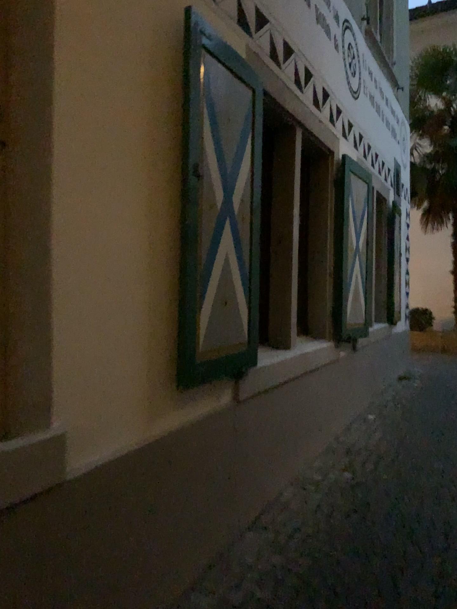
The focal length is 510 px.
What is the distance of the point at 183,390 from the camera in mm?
2191

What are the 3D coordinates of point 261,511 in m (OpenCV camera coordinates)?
(0.19, 1.20, 2.84)

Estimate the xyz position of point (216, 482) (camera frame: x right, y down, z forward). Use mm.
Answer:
(-52, 886, 2424)

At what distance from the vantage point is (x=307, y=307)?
4.22 metres

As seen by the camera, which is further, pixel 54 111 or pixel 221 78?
pixel 221 78

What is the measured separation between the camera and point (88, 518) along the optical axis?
164cm

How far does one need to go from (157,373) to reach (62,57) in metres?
1.16

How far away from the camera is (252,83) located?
2.59 metres

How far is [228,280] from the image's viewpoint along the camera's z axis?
2.41 m

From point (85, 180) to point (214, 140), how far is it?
2.65 feet

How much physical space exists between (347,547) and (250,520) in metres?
0.52

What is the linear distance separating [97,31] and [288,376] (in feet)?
7.35

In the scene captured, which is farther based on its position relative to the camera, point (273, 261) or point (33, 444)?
point (273, 261)

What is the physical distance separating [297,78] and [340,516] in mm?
2685

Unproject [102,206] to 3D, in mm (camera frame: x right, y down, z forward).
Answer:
(-424, -308, 1716)

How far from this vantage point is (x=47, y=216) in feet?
4.90

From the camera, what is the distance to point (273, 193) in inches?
137

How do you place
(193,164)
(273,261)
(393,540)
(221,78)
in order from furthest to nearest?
(273,261) > (393,540) > (221,78) > (193,164)

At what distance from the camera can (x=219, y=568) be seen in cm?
230

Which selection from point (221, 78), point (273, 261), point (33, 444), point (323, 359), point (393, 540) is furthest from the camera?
point (323, 359)

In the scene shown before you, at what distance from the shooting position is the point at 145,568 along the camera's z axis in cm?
192

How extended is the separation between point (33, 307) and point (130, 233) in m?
0.52

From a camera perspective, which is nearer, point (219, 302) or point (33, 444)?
point (33, 444)
